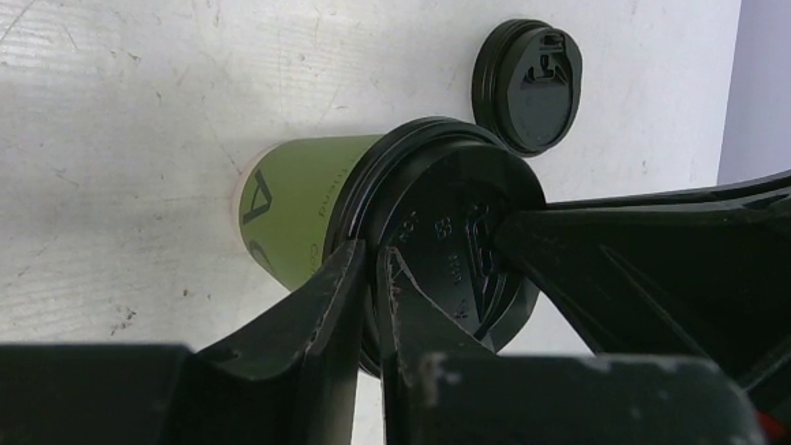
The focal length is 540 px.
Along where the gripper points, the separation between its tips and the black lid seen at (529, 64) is 19.2 cm.
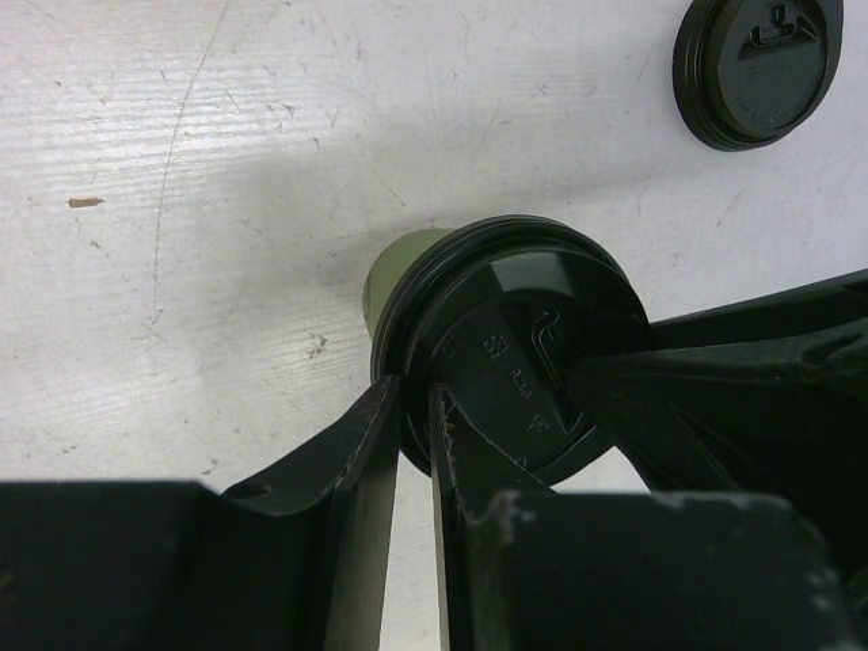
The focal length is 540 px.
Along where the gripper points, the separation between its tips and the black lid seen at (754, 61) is 19.2 cm.
